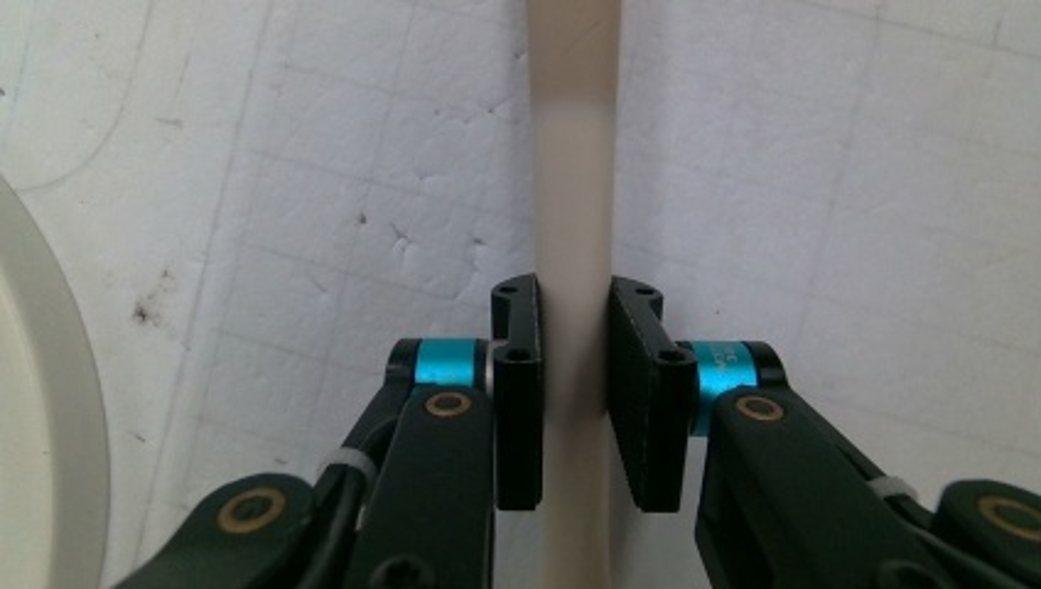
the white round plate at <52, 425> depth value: 4.2 inches
